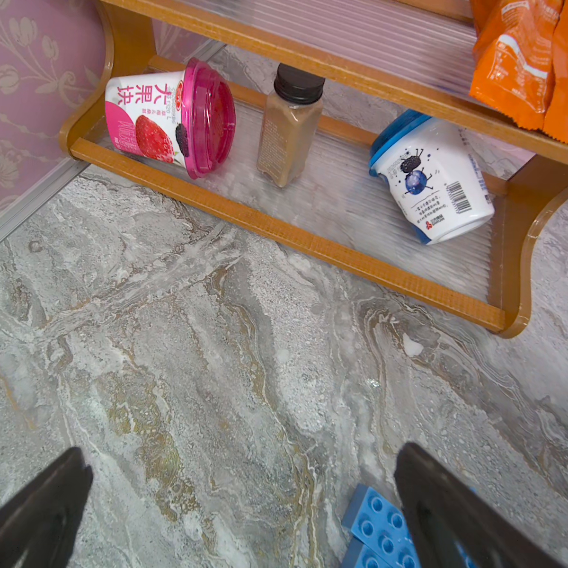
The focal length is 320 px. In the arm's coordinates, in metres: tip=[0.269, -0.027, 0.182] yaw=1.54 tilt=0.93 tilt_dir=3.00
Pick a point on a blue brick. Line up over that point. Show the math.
Blue brick: pixel (375, 521)
Where the gripper would land: (213, 450)
Gap right in the picture ~ 0.114 m
Gap up in the picture ~ -0.042 m
Picture right, in the arm's axes = (cos(yaw), sin(yaw)) = (cos(1.54), sin(1.54)) = (0.031, 1.000)
Picture up, in the arm's axes = (-sin(yaw), cos(yaw)) = (-1.000, 0.031)
Move = gap right * picture right + gap up * picture up = 0.114 * (0.031, 1.000) + (-0.042) * (-1.000, 0.031) = (0.046, 0.113) m
New position = tip + move = (0.269, -0.027) + (0.046, 0.113) = (0.315, 0.086) m
Distance to move = sqrt(0.046**2 + 0.113**2) = 0.122 m
Lined up before the move (within 0.02 m)? 0.122 >= 0.02, so no
